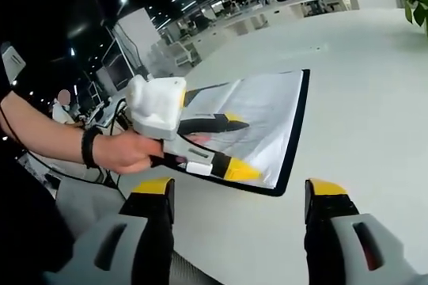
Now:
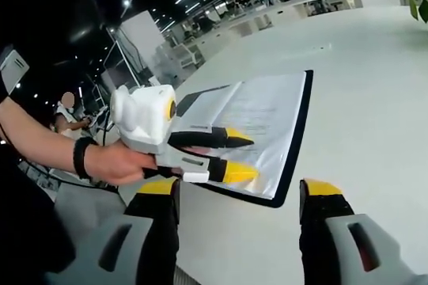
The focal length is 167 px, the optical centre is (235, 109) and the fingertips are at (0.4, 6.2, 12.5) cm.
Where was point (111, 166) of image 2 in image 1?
[120, 154]
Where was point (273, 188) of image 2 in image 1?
[274, 179]
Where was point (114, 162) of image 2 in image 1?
[122, 150]
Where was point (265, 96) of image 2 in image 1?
[263, 93]
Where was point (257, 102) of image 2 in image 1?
[256, 99]
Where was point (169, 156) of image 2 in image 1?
[177, 145]
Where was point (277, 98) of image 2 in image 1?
[275, 96]
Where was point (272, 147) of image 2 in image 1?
[272, 143]
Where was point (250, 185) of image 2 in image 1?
[251, 179]
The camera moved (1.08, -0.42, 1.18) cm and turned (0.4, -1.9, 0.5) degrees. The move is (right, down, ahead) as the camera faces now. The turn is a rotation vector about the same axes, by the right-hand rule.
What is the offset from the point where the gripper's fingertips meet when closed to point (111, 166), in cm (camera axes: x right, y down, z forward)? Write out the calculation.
Match in image 1: (120, 154)
Lens distortion: too large to triangulate
Depth ≈ 17.2 cm
Right of the camera ≈ -16.8 cm
Down from the camera ≈ 7.8 cm
From the fingertips = (right, down, depth) - fingertips = (-16.8, 7.8, 17.2) - (0.4, 6.2, 12.5) = (-17.2, 1.6, 4.7) cm
Between the fingers? no
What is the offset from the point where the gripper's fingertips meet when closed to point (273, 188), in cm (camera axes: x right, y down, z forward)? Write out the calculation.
Match in image 1: (274, 179)
Lens distortion: too large to triangulate
Depth ≈ 18.6 cm
Right of the camera ≈ 4.6 cm
Down from the camera ≈ 9.8 cm
From the fingertips = (right, down, depth) - fingertips = (4.6, 9.8, 18.6) - (0.4, 6.2, 12.5) = (4.2, 3.6, 6.1) cm
Between the fingers? no
